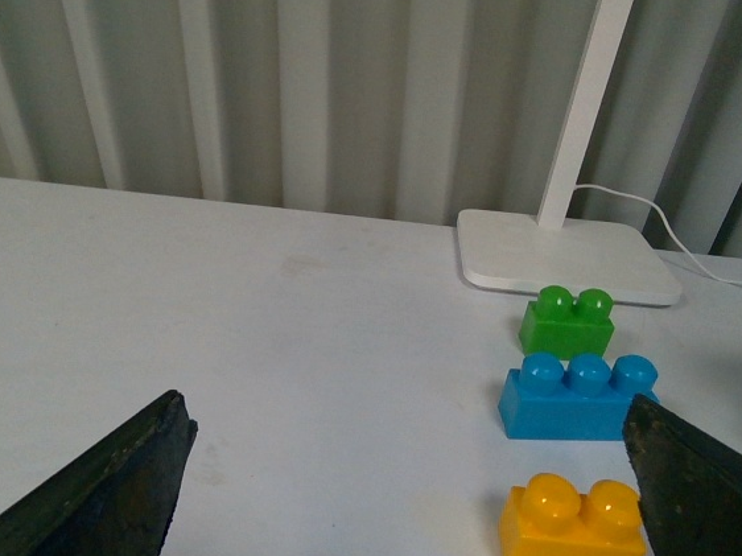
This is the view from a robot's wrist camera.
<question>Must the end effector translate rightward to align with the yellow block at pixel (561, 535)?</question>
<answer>yep</answer>
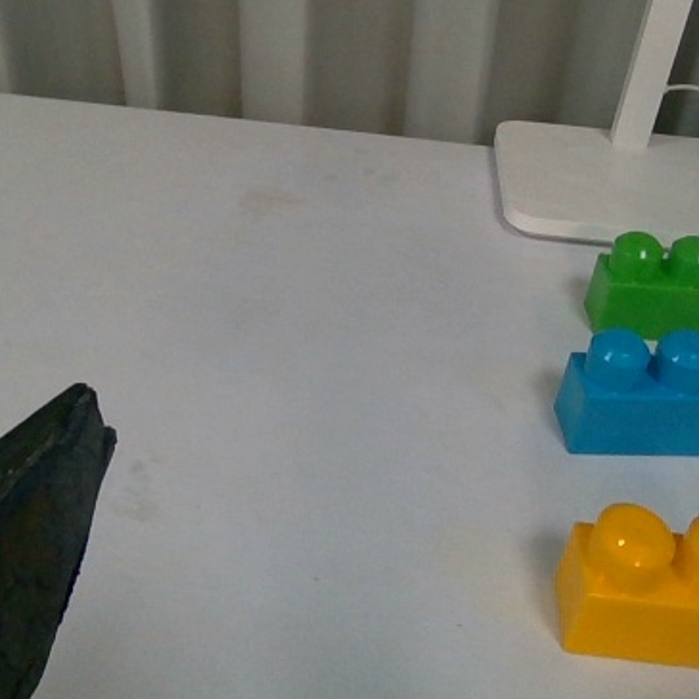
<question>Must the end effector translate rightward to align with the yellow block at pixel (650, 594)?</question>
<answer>yep</answer>
